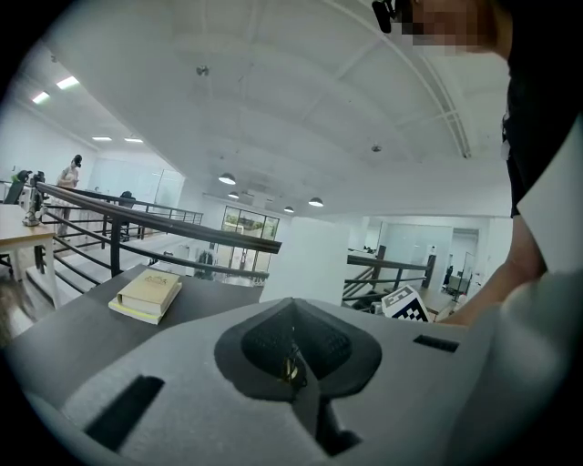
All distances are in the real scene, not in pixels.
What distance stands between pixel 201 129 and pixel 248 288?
4694 mm

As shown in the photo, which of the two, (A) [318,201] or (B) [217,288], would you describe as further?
(A) [318,201]

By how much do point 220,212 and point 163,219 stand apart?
6266 mm

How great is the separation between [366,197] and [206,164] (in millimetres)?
6014

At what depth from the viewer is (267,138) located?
3506 millimetres

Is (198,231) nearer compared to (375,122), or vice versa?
(198,231)

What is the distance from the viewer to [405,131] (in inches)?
80.36

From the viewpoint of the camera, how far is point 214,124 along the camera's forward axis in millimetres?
2887

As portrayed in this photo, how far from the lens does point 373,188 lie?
4096 mm

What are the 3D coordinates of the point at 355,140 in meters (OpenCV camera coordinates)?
(1.595, -2.308, 2.924)

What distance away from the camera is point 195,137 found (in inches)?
125.44

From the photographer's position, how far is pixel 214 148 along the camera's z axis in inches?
154.29

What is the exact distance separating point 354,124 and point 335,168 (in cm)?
202.6

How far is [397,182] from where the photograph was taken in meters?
3.551

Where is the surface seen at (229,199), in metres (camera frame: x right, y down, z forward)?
(-3.062, -1.563, 6.245)

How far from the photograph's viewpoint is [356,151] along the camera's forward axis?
3327mm

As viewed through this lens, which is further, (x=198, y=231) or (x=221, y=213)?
(x=221, y=213)
